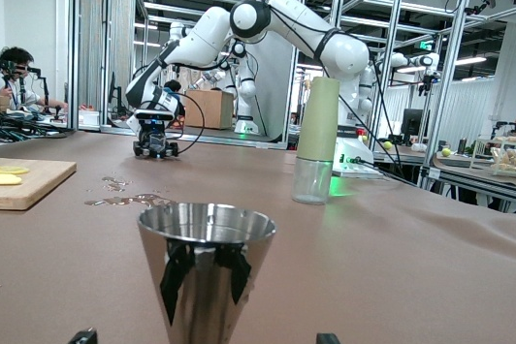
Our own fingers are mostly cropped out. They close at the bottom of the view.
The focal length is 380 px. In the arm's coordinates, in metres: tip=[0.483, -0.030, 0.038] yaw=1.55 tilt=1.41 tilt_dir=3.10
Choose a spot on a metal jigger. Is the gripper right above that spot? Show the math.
Metal jigger: at (206, 249)
Going straight down, the gripper lands at: (208, 339)
Error right in the image ≈ -0.002 m
Error up in the image ≈ -0.036 m, ignoring height (the point only appears above the landing spot because of the viewpoint)
Image right, in the arm's axes = (cos(yaw), sin(yaw)) = (cos(1.55), sin(1.55)) = (0.021, 1.000)
Image up, in the arm's axes = (-sin(yaw), cos(yaw)) = (-1.000, 0.021)
Move = error right × image right + error up × image up = -0.002 × (0.021, 1.000) + (-0.036) × (-1.000, 0.021) = (0.036, -0.003) m
New position = tip + move = (0.483, -0.030) + (0.036, -0.003) = (0.519, -0.033) m
Length of the move = √(0.036² + (-0.003)²) = 0.036 m
Lined up (within 0.02 m)? 0.036 ≥ 0.02, so no
